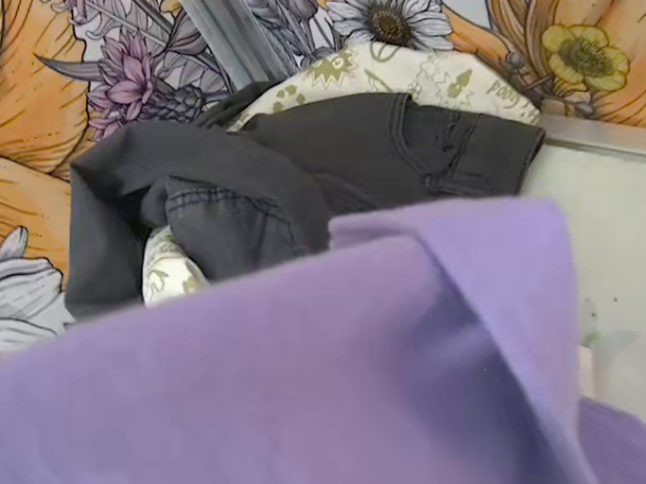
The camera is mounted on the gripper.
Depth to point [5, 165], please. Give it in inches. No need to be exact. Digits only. 22
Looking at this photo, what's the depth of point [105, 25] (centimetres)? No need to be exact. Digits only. 59
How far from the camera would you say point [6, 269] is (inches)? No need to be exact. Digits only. 23
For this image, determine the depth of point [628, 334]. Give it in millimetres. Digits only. 404
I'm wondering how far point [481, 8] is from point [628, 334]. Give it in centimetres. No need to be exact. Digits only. 25
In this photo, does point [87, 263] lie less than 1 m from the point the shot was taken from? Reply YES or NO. YES.
